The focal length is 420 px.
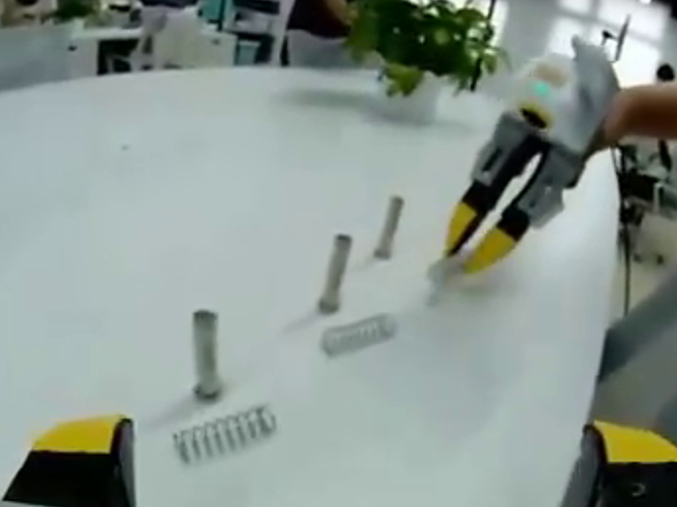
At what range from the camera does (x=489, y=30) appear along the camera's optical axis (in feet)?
2.694

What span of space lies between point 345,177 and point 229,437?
0.395m

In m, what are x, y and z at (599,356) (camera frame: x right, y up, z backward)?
(0.217, -0.091, -0.294)

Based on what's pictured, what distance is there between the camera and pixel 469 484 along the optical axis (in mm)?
189

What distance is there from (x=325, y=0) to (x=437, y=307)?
1.329m

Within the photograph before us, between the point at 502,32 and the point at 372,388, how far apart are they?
16.582 ft

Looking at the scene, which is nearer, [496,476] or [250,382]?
[496,476]

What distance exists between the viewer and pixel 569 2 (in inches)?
138.06

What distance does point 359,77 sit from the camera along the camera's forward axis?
1.502 metres

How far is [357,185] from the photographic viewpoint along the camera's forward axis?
1.687ft

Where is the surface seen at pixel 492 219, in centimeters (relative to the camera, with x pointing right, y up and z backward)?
(19.7, 4.3, -50.6)

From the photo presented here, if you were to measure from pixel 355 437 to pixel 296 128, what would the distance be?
587mm

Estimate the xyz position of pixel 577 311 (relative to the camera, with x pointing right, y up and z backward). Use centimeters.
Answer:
(22.5, -5.8, -34.7)

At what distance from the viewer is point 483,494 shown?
0.184 m

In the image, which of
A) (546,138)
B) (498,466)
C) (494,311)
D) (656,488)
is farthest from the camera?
(494,311)

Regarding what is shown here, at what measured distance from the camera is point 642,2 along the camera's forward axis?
117.43 inches

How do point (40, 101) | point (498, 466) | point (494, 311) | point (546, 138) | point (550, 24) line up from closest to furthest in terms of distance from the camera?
point (498, 466) → point (546, 138) → point (494, 311) → point (40, 101) → point (550, 24)

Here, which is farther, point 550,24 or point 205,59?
point 550,24

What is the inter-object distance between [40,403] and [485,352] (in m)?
0.292

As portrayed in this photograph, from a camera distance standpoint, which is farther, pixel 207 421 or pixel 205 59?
pixel 205 59

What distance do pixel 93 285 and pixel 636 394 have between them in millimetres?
451

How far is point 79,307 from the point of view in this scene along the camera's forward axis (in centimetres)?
24.8

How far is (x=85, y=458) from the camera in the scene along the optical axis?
0.076 meters
